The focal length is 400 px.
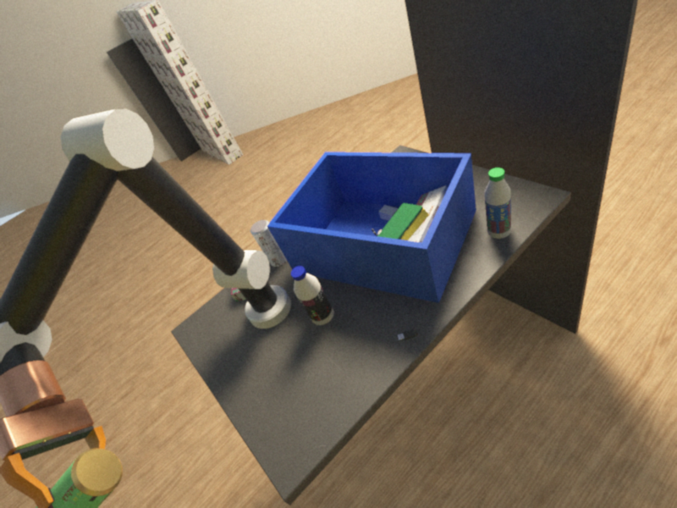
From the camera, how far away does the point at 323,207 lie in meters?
1.12

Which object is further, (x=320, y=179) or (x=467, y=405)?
(x=467, y=405)

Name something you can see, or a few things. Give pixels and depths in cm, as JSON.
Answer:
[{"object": "bottle", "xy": [311, 296], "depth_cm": 85.0}, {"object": "sponge", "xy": [404, 222], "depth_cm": 91.0}, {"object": "can", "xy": [267, 243], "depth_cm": 103.8}]

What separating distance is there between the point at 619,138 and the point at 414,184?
72.82 inches

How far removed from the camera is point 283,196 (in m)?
2.85

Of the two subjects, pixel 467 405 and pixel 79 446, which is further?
pixel 79 446

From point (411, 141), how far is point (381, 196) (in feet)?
6.11

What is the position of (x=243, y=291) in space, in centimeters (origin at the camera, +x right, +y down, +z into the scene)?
(-21.4, 8.5, 89.9)

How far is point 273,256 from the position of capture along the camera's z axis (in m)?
1.07

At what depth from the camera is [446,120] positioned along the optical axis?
51.81 inches

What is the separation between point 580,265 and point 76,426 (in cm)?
138.2

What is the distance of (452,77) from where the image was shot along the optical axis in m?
1.19

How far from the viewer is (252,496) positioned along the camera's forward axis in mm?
1498

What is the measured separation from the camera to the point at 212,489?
1561 millimetres

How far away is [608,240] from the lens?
1.78m

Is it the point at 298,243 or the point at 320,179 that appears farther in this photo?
the point at 320,179

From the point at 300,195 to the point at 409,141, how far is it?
2.01 m

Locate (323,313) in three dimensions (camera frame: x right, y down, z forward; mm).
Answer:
(-33, 134, 896)
